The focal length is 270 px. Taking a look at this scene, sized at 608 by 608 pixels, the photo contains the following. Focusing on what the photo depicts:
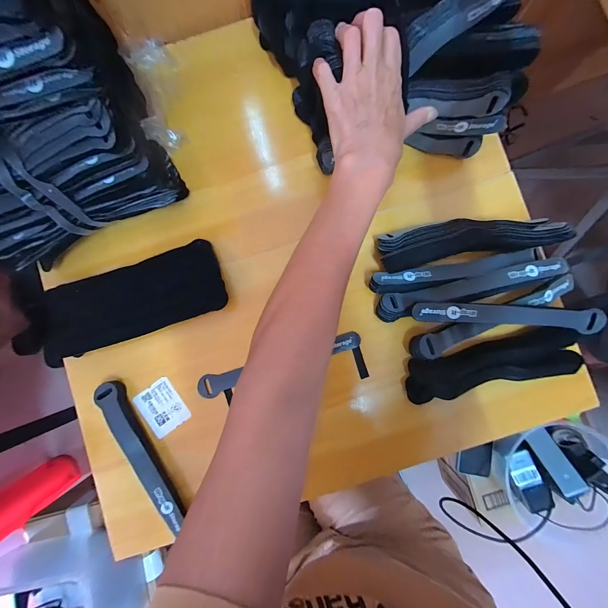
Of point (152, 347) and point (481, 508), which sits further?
point (481, 508)

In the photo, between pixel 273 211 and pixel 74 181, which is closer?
pixel 74 181

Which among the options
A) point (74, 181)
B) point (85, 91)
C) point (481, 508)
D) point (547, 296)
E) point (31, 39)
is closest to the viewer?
point (31, 39)

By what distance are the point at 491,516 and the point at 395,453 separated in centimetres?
49.5

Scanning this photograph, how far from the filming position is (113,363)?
1.094ft

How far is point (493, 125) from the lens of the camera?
0.936 feet

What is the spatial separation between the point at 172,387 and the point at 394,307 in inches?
11.12

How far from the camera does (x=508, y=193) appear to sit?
33.0 centimetres

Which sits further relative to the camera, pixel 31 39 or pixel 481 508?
pixel 481 508

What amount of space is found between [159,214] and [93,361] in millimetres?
201

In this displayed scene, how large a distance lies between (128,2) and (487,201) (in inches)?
18.99

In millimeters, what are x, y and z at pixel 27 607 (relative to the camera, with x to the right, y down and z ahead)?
(-504, 552, 489)

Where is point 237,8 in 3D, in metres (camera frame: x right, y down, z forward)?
(-0.085, -0.380, 0.345)

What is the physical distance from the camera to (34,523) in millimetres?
555

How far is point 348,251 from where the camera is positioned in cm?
21.2

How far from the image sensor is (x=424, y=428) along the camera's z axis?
0.330 m

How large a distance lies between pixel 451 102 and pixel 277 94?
203 millimetres

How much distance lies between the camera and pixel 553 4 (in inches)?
26.70

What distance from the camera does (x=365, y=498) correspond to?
443 mm

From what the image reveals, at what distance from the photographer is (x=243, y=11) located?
348 mm

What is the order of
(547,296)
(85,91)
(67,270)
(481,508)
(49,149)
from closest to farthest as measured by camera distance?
(85,91)
(49,149)
(547,296)
(67,270)
(481,508)

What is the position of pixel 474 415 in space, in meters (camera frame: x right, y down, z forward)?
(0.204, 0.133, 0.322)

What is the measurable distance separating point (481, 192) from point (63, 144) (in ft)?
1.434
